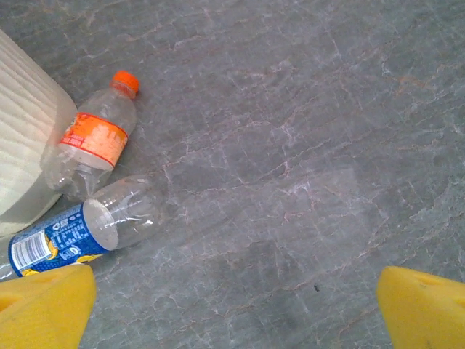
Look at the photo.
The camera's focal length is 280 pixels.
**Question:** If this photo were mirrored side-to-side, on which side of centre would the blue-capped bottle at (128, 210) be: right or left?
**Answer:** right

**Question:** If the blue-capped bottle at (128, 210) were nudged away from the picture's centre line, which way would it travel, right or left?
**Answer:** left

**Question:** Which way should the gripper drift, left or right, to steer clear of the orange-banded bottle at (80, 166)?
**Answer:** right

